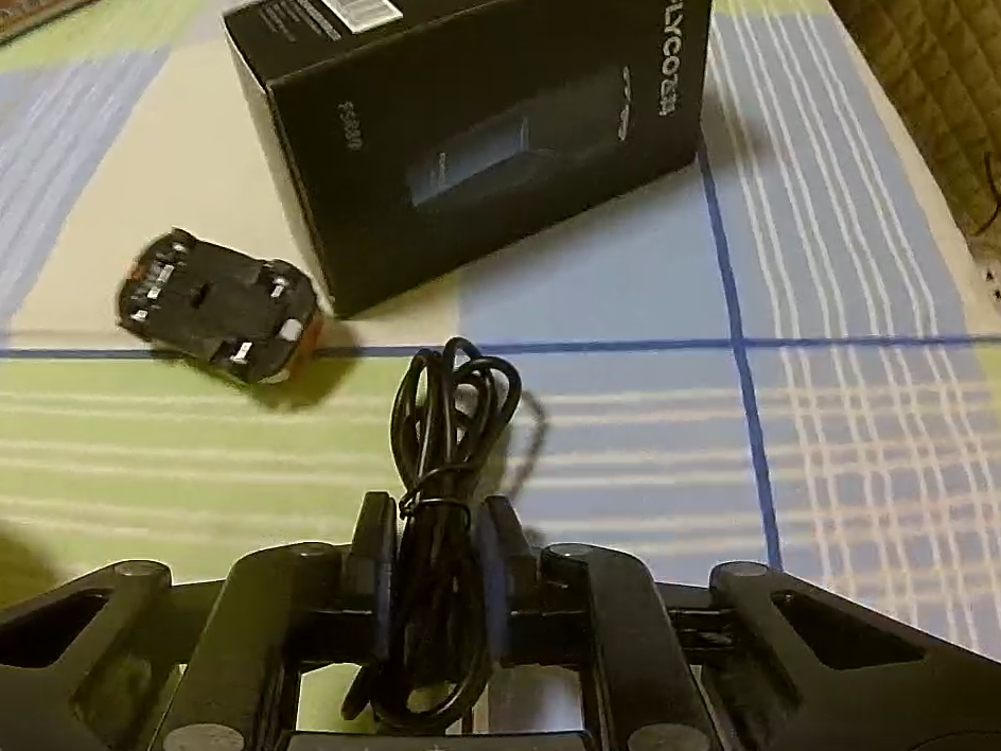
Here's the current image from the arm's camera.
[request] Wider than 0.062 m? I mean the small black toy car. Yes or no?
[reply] no
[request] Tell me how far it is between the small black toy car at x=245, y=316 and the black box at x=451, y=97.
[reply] ~0.076 m
